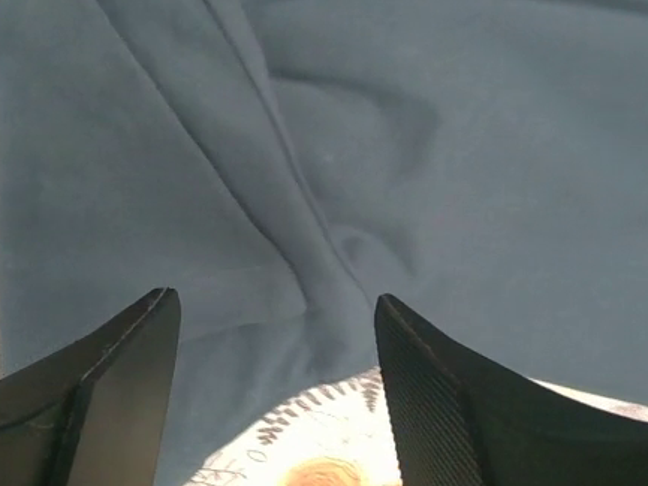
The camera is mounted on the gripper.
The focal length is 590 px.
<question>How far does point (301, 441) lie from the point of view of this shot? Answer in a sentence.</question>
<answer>The camera is 9.4 in from point (301, 441).</answer>
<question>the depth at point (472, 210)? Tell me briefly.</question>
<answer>Looks like 8.5 in.</answer>
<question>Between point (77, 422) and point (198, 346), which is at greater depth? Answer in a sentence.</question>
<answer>That's point (198, 346).</answer>
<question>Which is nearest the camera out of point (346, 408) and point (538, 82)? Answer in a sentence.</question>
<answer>The nearer one is point (538, 82).</answer>
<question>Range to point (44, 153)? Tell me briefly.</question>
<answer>Roughly 7.0 in from the viewpoint.</answer>
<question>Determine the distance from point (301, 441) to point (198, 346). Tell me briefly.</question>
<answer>~2.4 in</answer>
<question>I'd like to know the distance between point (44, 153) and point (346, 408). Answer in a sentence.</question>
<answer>I get 5.8 in.</answer>
